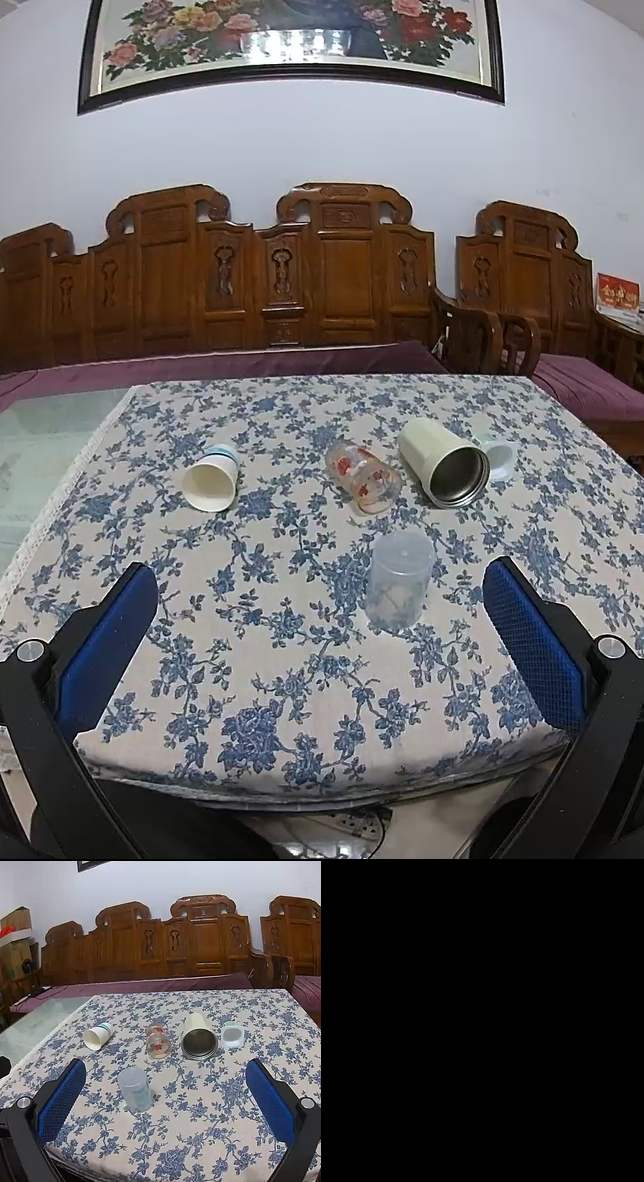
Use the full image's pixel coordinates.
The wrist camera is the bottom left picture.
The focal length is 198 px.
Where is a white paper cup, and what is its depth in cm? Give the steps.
Location: (98, 1036)
Opposite edges: (94, 1026), (103, 1045)
Span in pixels = √((103 − 94)² + (1045 − 1026)²) = 21 px
Actual span ≈ 6.3 cm
Distance from the camera = focal length × actual span ÷ span in pixels = 198 × 6.3 ÷ 21 = 59.4 cm
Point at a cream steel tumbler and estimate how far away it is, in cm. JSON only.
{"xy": [199, 1038], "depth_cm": 49.4}
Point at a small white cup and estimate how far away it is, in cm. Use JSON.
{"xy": [232, 1035], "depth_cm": 50.2}
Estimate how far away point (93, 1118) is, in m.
0.338
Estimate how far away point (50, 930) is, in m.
1.784
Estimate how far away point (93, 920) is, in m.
1.679
